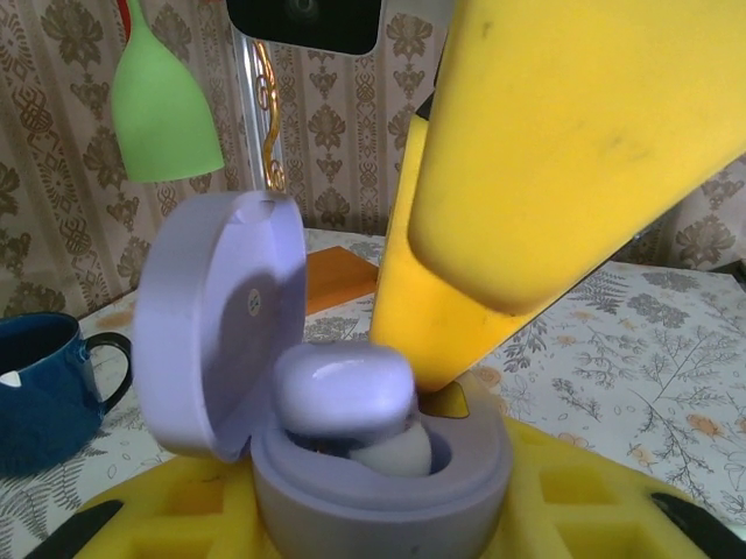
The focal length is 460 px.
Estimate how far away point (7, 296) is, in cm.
45.2
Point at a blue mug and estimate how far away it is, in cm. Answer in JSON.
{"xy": [53, 407], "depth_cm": 30.3}
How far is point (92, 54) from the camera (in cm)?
50.1
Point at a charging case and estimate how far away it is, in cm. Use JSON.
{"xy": [222, 294], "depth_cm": 7.2}
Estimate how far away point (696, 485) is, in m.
0.291
